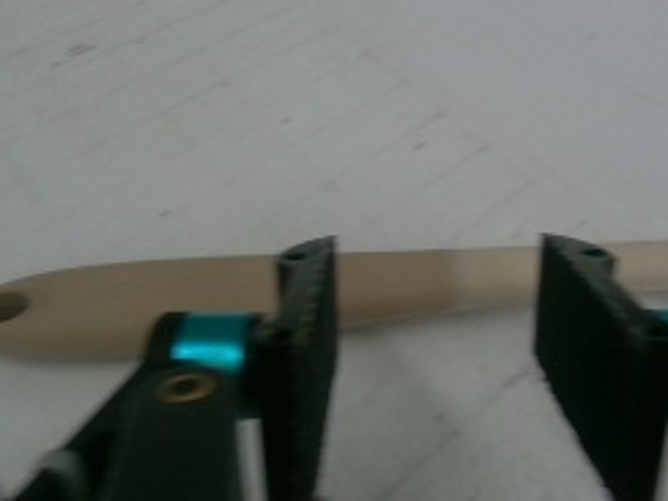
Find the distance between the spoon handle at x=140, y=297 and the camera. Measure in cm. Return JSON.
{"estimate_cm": 14.2}
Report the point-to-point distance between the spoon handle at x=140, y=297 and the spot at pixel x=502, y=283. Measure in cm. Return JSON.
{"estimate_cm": 8.8}
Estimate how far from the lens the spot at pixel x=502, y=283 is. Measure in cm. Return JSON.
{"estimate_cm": 14.8}
